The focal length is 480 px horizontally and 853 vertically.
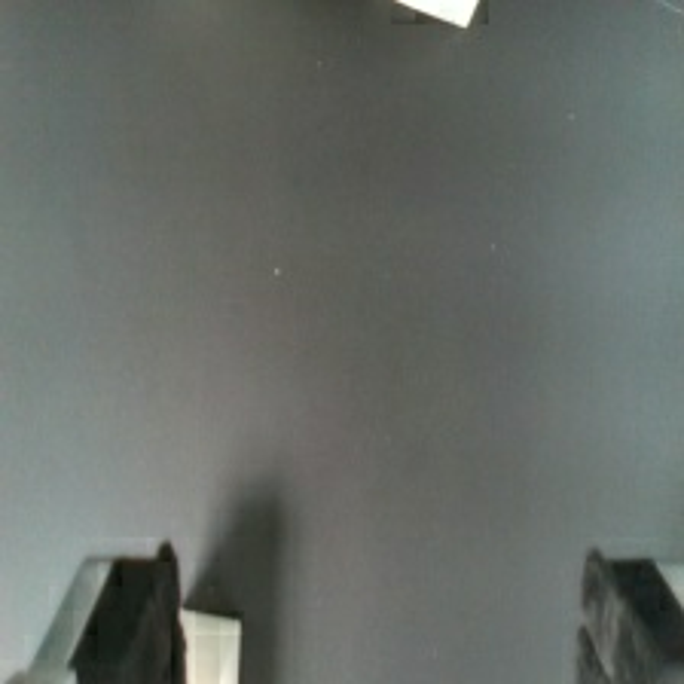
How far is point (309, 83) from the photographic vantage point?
0.150 m

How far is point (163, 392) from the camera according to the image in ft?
0.518

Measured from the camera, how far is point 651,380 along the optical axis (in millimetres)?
150

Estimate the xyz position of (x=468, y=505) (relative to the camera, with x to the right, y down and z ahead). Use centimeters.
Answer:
(3.9, 3.0, 15.5)

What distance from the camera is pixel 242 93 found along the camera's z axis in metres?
0.151

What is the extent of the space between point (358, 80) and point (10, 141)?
11.3 cm

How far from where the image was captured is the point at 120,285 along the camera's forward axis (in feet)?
0.514

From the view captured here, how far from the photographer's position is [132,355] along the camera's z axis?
0.158 m

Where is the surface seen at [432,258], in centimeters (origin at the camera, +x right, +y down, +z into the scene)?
(2.7, -1.4, 15.1)

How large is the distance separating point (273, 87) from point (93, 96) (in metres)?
0.058

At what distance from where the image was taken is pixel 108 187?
15.5 centimetres

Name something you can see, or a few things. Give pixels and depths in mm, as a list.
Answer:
- white leg block (215, 648): 150 mm

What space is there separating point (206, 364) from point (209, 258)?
0.064 feet

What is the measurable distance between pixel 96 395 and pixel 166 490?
0.029m

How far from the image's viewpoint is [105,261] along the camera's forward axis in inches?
6.16
